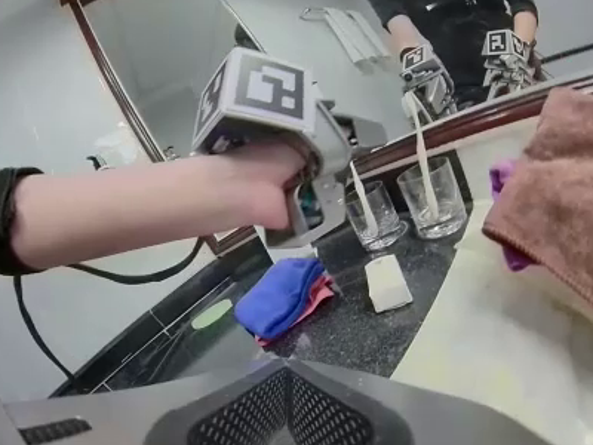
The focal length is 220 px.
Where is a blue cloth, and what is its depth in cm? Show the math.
Pixel: (269, 310)
Opposite edges: (249, 330), (317, 259)
Span in the image = sqrt((317 - 249)^2 + (330 - 259)^2) = 98 px
Real span: about 14.9 cm
Distance from the camera = focal length * real span / span in the image = 220 * 14.9 / 98 = 33.4 cm
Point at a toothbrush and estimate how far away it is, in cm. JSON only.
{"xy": [433, 206], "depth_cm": 26.9}
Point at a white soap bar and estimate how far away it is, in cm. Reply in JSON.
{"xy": [384, 276], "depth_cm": 24.0}
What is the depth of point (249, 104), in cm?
13.3
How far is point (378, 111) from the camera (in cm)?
106.3
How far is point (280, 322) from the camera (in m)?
0.30
